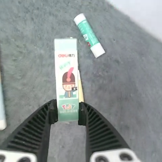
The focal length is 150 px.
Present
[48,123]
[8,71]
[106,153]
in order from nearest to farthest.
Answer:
[106,153] → [48,123] → [8,71]

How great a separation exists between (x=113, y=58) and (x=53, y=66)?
11.8cm

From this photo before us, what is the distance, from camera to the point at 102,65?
0.293 metres

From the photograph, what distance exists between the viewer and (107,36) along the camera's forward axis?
30.2 centimetres

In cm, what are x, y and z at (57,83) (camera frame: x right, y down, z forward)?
(-1.9, 0.2, 12.5)

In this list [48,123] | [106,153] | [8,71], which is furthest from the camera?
[8,71]

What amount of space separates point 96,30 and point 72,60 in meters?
0.195

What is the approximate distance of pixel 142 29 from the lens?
321 mm

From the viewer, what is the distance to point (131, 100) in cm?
29.8

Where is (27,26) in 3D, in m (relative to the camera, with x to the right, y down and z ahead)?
(-0.094, -0.096, 0.268)

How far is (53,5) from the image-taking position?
0.283 m

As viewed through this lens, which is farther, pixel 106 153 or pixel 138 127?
pixel 138 127

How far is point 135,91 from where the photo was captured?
0.993ft

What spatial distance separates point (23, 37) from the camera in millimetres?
264

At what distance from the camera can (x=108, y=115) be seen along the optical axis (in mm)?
284

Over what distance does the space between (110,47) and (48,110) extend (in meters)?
0.220

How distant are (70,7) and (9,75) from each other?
168mm

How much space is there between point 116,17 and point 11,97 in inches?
9.76

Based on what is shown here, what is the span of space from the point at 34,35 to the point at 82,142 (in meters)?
0.205

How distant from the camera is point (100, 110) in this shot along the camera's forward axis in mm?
281

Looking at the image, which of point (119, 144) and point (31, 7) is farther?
point (31, 7)

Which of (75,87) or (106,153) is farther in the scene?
(75,87)

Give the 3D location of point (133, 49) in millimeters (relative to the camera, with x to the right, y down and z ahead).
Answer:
(104, -63, 312)
